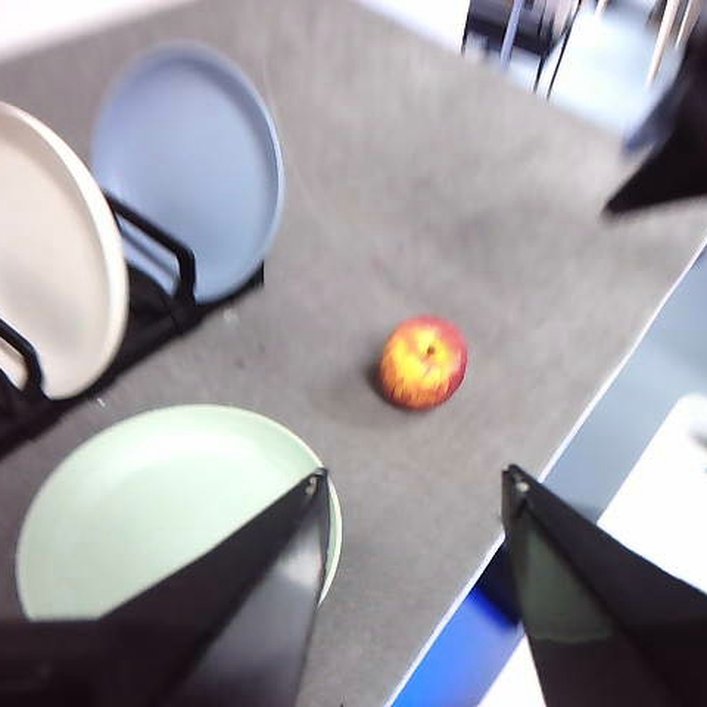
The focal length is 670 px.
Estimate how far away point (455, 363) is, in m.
0.53
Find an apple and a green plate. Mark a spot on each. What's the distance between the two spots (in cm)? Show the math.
Apple: pixel (421, 361), depth ≈ 51.9 cm
Green plate: pixel (156, 508), depth ≈ 46.8 cm
Gap in the image plane ≈ 21.1 cm
Depth gap = 51.9 − 46.8 = 5.1 cm
Distance = √(gap in the image plane² + depth gap²) = √(21.1² + 5.1²) = 21.7 cm
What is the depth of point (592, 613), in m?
0.09
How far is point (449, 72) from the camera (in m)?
0.94
